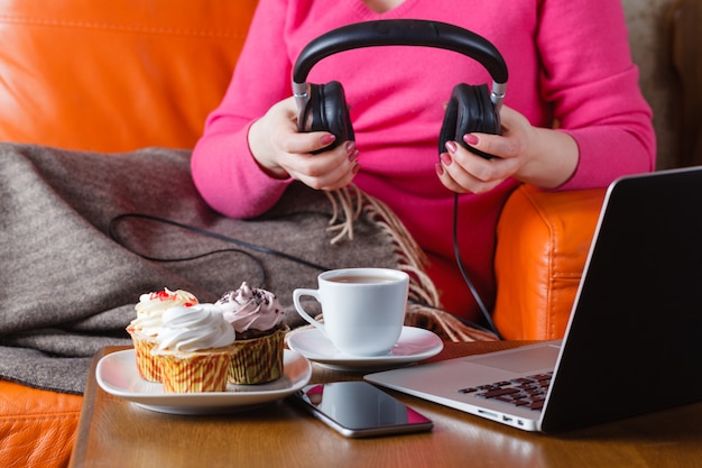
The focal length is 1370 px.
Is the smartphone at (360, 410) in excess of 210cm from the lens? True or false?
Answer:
false
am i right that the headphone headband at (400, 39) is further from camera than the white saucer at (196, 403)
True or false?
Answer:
true
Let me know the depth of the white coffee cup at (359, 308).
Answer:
119.9cm
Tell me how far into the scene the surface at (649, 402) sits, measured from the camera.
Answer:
110.6cm
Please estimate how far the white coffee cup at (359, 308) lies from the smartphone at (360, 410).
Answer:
13.1cm
